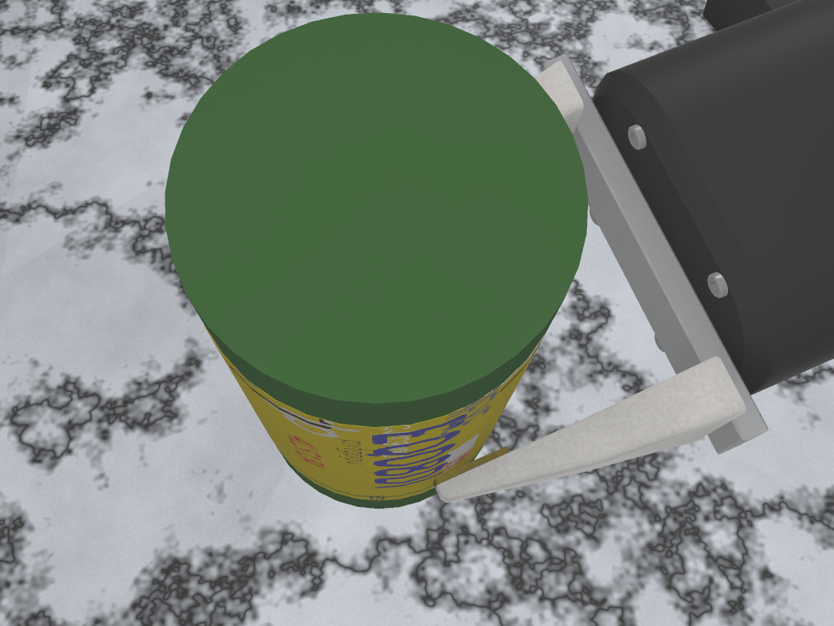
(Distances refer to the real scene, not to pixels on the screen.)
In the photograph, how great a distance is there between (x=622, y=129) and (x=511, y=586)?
21.6 cm

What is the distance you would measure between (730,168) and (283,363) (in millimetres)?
110

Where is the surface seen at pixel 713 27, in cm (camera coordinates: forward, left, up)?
(53.7, -15.8, 15.2)

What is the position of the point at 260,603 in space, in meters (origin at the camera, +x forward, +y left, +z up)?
(0.372, 0.058, -0.107)

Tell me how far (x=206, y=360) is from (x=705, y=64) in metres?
0.277

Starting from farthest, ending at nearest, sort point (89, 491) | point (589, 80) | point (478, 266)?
point (589, 80) > point (89, 491) > point (478, 266)

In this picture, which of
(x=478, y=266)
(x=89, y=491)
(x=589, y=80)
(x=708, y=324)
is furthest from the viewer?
(x=589, y=80)

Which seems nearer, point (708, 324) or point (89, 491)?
point (708, 324)

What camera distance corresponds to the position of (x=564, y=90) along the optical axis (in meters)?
0.210

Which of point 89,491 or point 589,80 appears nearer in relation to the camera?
point 89,491

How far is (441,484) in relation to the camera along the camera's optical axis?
0.198 metres

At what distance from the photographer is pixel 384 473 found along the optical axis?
17.8 cm

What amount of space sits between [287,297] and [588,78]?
422 millimetres

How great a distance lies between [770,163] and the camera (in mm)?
195

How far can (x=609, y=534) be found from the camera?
15.19 inches

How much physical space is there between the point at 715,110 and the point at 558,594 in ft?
0.743

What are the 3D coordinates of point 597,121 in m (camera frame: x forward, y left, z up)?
(0.217, -0.039, 0.041)

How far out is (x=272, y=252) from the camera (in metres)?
0.128

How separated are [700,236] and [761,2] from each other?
34.6cm

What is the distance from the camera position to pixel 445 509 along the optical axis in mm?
391

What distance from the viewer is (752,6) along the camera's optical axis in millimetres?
500

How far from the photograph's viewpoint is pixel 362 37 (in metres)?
0.137
